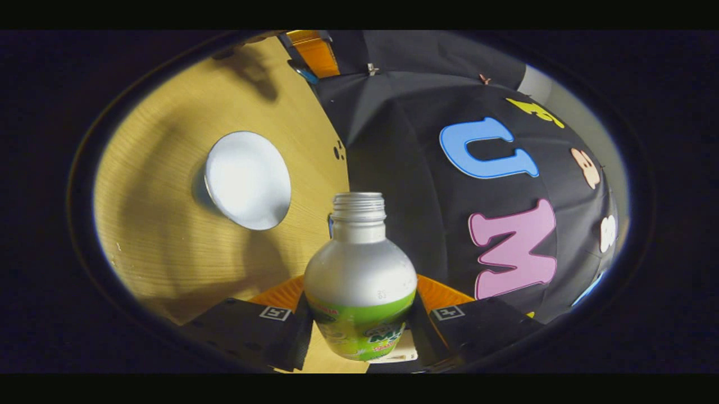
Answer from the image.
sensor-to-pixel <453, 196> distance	46.2 centimeters
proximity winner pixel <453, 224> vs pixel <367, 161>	pixel <453, 224>
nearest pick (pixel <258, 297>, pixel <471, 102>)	pixel <258, 297>
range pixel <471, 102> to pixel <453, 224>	52.1 centimeters
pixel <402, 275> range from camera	8.3 centimeters
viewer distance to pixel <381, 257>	8.5 centimeters
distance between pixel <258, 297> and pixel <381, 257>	8.2 centimeters
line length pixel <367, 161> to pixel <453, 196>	32.8 centimeters
